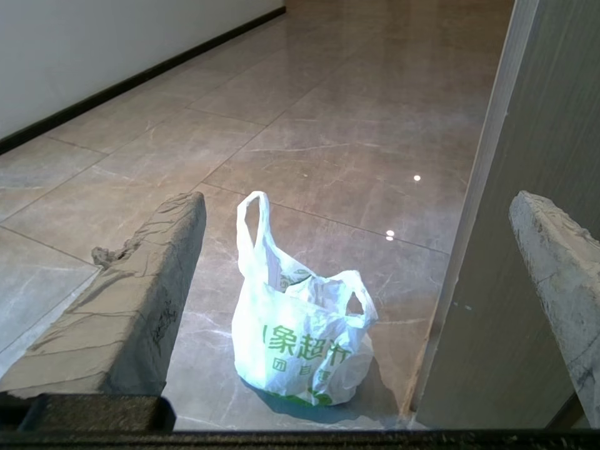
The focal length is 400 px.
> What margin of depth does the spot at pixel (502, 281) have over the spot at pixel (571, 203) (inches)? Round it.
4 inches.
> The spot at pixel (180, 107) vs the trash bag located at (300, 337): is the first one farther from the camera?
Yes.
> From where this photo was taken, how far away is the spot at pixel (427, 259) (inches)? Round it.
41 inches.
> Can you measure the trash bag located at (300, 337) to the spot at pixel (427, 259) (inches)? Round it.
20 inches.
